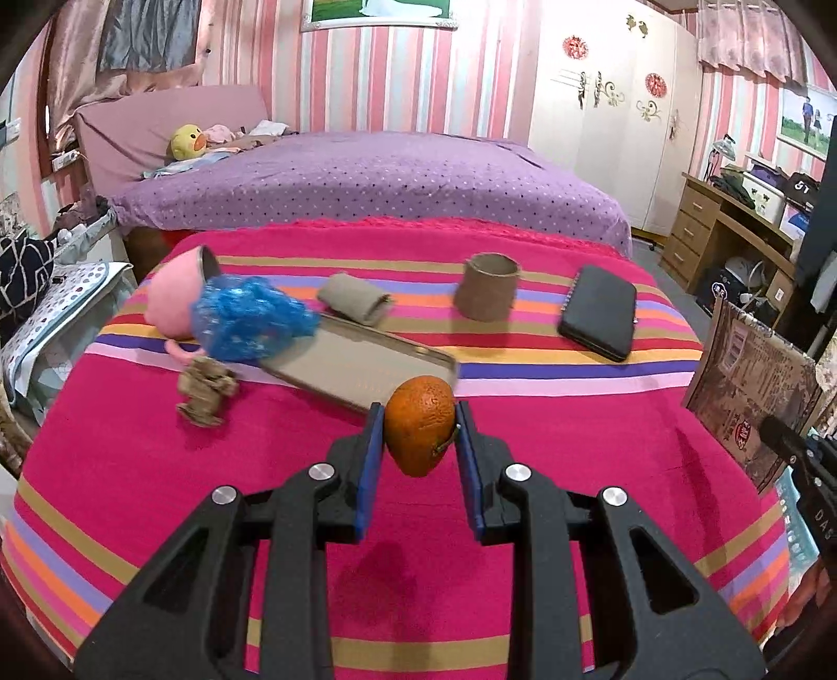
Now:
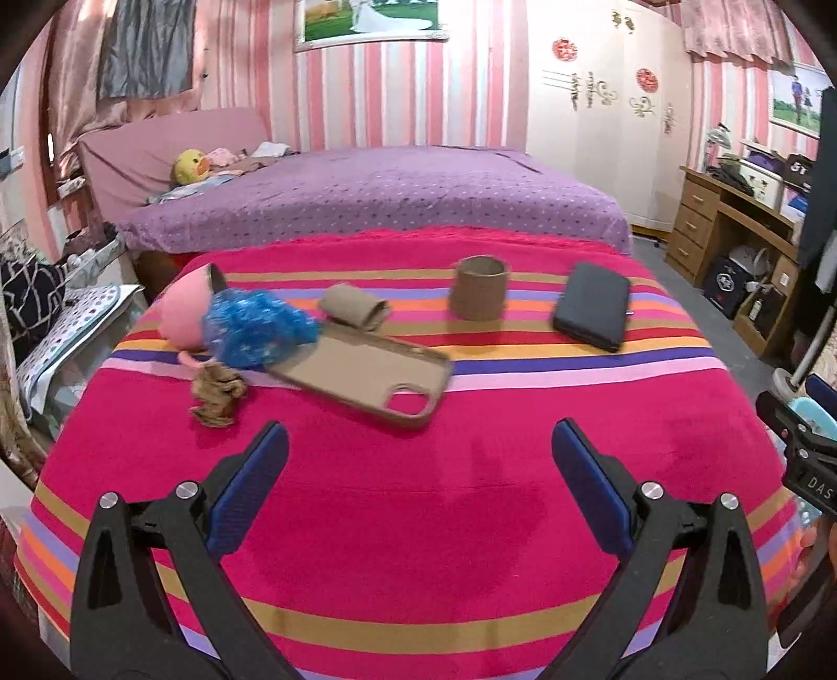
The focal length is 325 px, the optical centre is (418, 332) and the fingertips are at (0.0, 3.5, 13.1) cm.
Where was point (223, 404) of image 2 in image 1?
[212, 402]
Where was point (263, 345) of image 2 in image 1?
[257, 338]
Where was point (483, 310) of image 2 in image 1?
[490, 310]
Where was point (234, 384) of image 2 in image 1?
[225, 382]
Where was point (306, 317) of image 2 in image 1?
[304, 309]
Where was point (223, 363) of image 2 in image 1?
[213, 359]
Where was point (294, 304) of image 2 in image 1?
[291, 294]
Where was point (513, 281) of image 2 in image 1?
[521, 280]
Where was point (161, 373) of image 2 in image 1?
[148, 362]
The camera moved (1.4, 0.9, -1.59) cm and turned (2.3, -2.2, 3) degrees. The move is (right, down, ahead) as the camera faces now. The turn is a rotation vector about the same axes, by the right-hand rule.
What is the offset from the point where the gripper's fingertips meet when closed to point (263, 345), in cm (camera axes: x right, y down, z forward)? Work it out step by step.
In image 1: (257, 338)
Lens distortion: small
Without the rotation = (257, 338) rotated by (-2.3, 2.2, -3) degrees = (273, 359)
Shift in y = 359 - 345 = 14 px
Pixels from centre = 359 - 332 = 27 px
Depth = (focal length * move down - pixels from centre * move ahead) / shift = (325 * 0.9 - 27 * (-1.59)) / 14 = (292.5 - (-42.93)) / 14 = 335.43 / 14 = 24.0 cm
Right of the camera: about -12.5 cm
Down from the camera: about 1.0 cm
Offset = (right, down, depth) - fingertips = (-12.5, 1.0, 24.0) - (0.0, 3.5, 13.1) = (-12.5, -2.5, 10.9) cm
Would the fingertips close on that exact spot? no
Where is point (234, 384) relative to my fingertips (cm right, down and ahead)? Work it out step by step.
In image 1: (225, 382)
Lens distortion: significant, but it mostly cancels in the depth
Without the rotation = (225, 382) rotated by (-2.3, 2.2, -3) degrees = (243, 404)
Shift in y = 404 - 384 = 20 px
Pixels from centre = 404 - 332 = 72 px
Depth = (focal length * move down - pixels from centre * move ahead) / shift = (325 * 0.9 - 72 * (-1.59)) / 20 = (292.5 - (-114.48)) / 20 = 406.98 / 20 = 20.3 cm
Right of the camera: about -13.2 cm
Down from the camera: about 3.7 cm
Offset = (right, down, depth) - fingertips = (-13.2, 3.7, 20.3) - (0.0, 3.5, 13.1) = (-13.2, 0.2, 7.2) cm
Would the fingertips close on that exact spot? no
